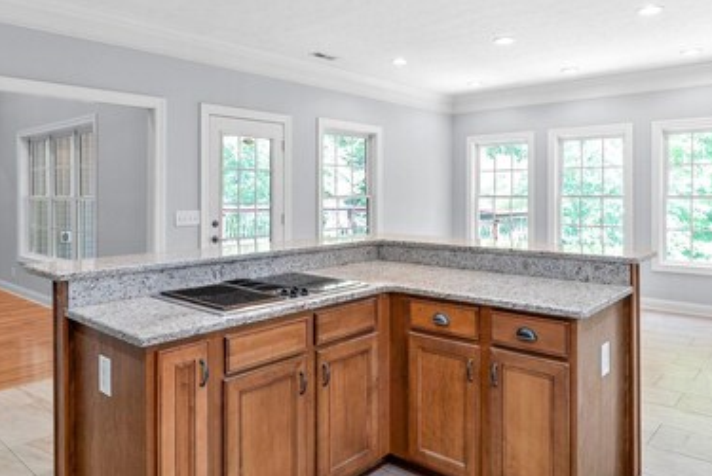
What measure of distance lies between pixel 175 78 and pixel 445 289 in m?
3.35

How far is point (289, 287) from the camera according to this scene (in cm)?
253

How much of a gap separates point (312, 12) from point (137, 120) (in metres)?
2.07

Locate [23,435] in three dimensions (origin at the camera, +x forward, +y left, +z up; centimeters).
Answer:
(347, 187, -111)

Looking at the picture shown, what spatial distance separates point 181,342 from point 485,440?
1323 millimetres

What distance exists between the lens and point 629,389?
2532 mm

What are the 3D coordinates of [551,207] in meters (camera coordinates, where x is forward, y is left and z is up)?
(6.75, -2.48, 0.39)

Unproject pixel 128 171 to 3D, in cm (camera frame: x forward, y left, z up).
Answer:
(534, 209, 64)

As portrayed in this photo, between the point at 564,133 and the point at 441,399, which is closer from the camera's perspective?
the point at 441,399

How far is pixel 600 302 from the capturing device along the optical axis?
218 cm

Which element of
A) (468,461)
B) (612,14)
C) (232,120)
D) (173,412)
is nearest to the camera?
(173,412)

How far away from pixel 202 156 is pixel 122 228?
1.12 m

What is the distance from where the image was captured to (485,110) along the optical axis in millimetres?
7368

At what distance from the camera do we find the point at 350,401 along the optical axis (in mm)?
2566

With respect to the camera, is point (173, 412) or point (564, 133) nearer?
point (173, 412)

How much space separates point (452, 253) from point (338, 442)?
1.20m

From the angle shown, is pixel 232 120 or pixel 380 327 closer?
pixel 380 327

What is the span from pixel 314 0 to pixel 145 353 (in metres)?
2.85

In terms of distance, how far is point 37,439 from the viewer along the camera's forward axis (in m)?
3.41

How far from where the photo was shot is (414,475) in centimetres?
277

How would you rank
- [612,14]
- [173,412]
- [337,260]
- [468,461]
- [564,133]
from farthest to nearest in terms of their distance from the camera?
[564,133] → [612,14] → [337,260] → [468,461] → [173,412]

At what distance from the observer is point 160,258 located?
8.45 feet

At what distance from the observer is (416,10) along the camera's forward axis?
3970mm
